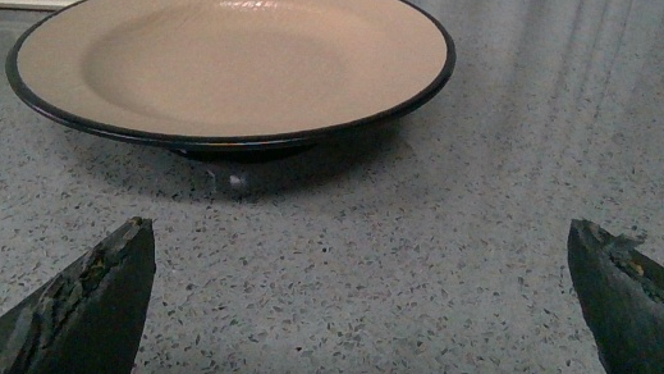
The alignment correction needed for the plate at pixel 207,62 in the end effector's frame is 0.070 meters to the left and 0.056 meters down.
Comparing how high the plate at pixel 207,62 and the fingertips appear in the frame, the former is higher.
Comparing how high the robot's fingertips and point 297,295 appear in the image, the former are higher.
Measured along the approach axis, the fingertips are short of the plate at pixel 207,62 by 0.210 meters.
